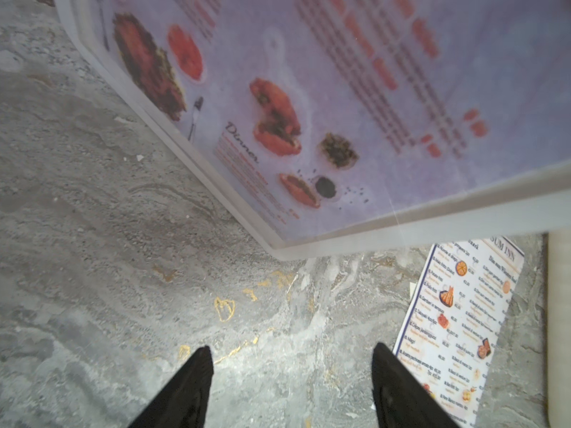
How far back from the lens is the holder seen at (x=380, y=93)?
6.1 centimetres.
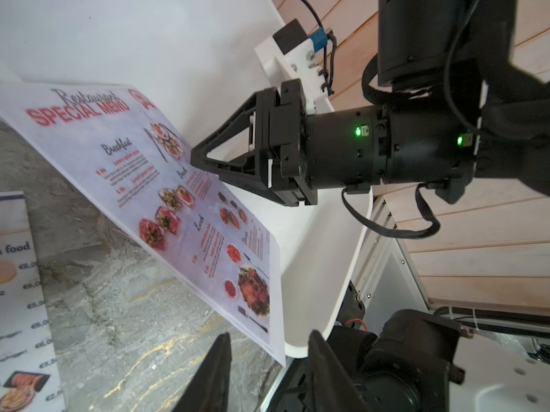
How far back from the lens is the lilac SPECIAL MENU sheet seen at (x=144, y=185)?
14.6 centimetres.
